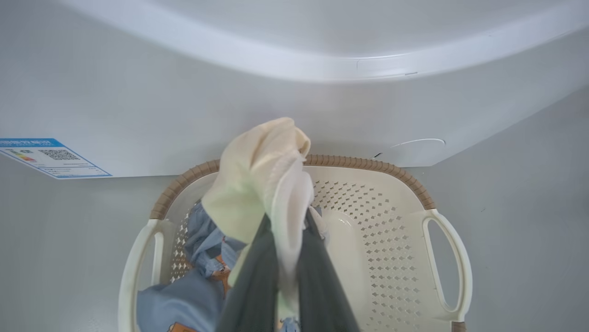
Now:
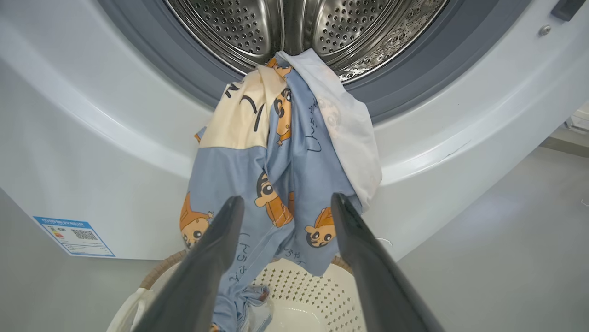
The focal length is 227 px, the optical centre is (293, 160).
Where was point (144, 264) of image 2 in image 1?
[152, 181]
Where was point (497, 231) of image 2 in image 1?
[531, 128]
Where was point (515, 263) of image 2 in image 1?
[543, 162]
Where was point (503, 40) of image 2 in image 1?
out of view
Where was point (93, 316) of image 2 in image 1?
[107, 240]
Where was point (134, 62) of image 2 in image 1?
out of view
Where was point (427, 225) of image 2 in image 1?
[494, 122]
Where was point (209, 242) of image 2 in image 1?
on the gripper
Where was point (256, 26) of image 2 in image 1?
out of view
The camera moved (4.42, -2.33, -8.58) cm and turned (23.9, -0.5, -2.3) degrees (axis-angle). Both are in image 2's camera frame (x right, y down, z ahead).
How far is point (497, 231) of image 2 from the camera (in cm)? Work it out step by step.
Match in image 1: (531, 128)
Lens distortion: too large to triangulate
Depth by eye ~ 63.5 cm
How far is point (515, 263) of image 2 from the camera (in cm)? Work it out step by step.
Match in image 1: (543, 162)
Lens distortion: too large to triangulate
Depth by eye ~ 56.2 cm
